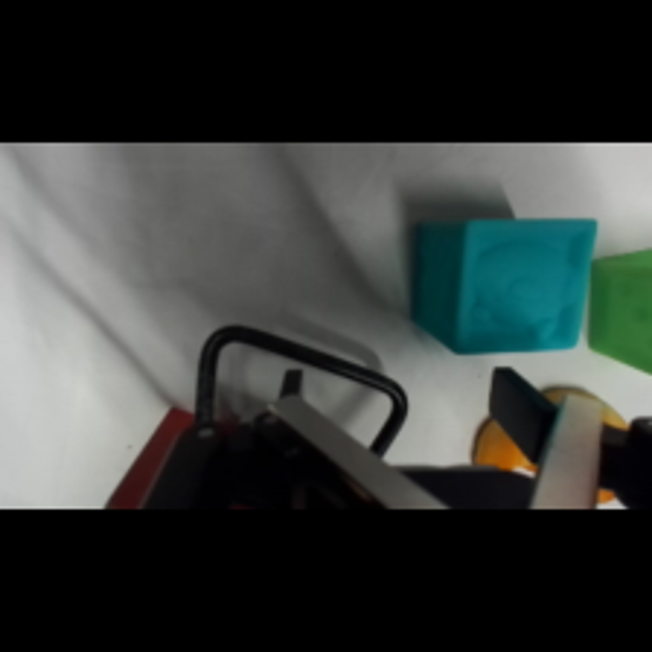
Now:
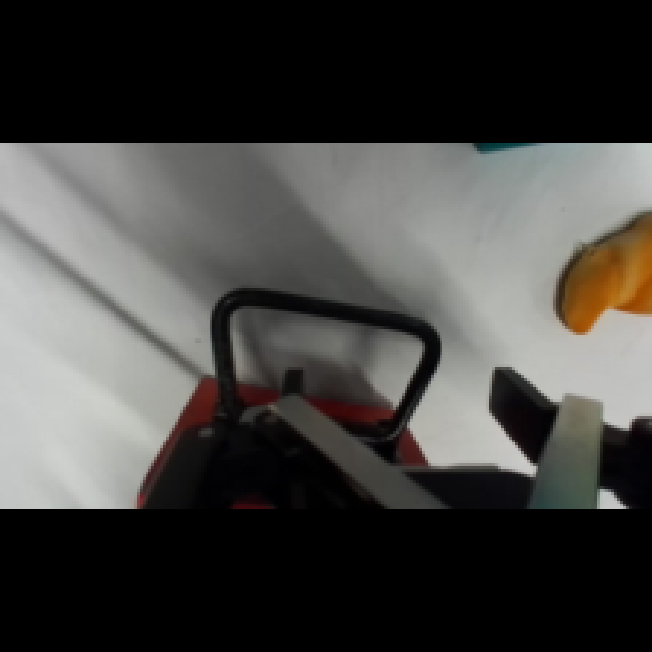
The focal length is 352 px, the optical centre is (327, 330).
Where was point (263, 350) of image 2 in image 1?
hidden
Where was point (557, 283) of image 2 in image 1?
[473, 438]
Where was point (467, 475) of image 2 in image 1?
on the gripper
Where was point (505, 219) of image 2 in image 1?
[430, 379]
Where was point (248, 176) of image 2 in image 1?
[203, 315]
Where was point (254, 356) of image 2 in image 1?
hidden
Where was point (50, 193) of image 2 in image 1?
[9, 305]
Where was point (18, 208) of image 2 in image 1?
out of view
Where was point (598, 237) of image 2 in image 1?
hidden
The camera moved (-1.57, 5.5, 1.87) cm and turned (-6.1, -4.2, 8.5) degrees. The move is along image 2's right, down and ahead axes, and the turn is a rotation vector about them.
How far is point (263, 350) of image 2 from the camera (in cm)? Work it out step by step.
Match in image 1: hidden, so can't triangulate
Depth ≈ 20.0 cm
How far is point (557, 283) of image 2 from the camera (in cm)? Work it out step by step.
Match in image 1: (473, 438)
Lens distortion: small
With the camera's turn undone = (473, 438) rotated by (6.1, 4.2, -8.5) degrees = (512, 377)
Parallax in y = 377 - 283 = 94 px
Pixels from centre = 377 - 330 = 47 px
Depth = (focal length * move down - pixels from centre * move ahead) / parallax = (352 * 5.5 - 47 * 1.87) / 94 = (1936 - 87.89) / 94 = 1848.11 / 94 = 19.7 cm
